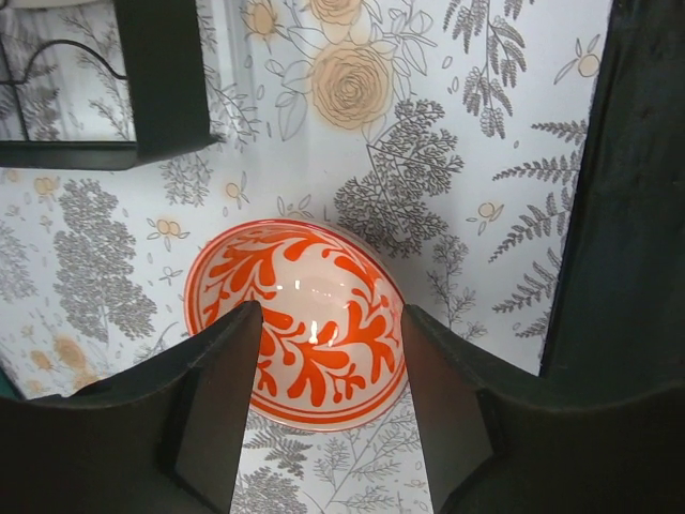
Compare the depth of the red-orange patterned bowl at (x=300, y=321) and the spot at (x=536, y=140); which is closer to the camera?
A. the spot at (x=536, y=140) B. the red-orange patterned bowl at (x=300, y=321)
A
From the camera, how far is the spot at (x=463, y=200)?
A. 34.7 centimetres B. 12.6 centimetres C. 20.9 centimetres
C
What's the depth to the spot at (x=395, y=230)?
A. 47.2 centimetres B. 22.5 centimetres
B
